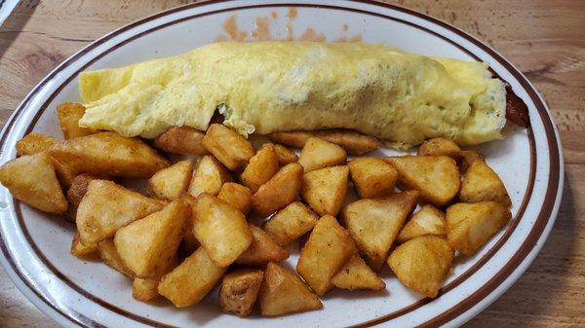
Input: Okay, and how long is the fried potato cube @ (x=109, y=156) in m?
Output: Maybe 0.062m.
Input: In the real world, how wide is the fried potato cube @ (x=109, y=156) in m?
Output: That'd be about 0.022m.
